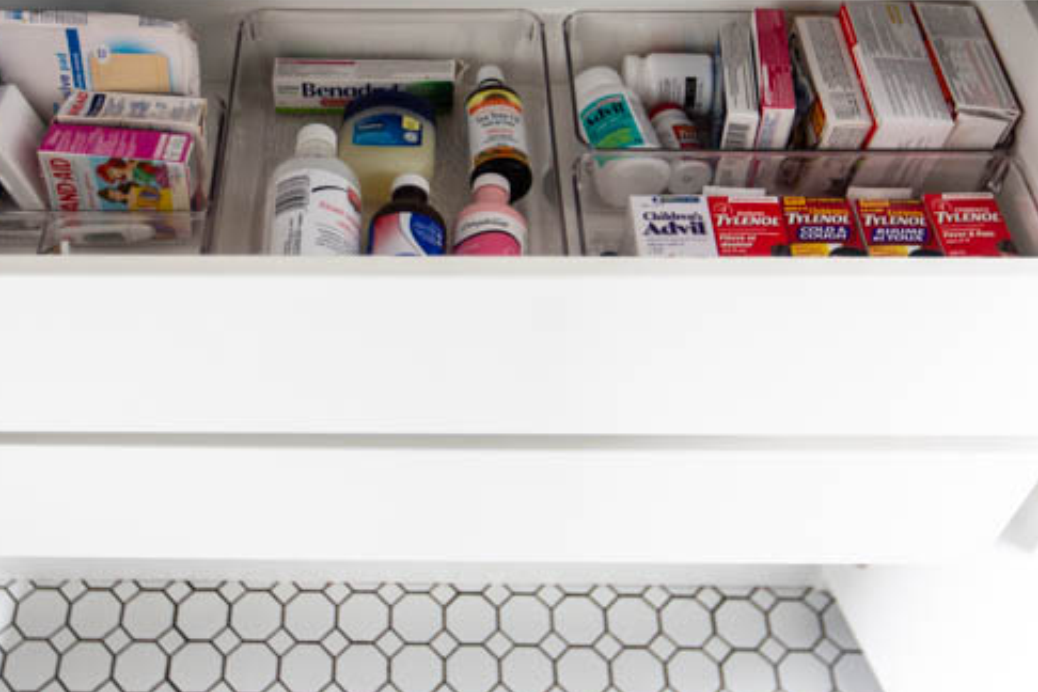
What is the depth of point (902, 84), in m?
0.904
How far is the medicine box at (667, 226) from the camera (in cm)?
87.4
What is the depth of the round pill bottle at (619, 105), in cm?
95.3
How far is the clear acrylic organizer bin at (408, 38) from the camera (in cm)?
102.5
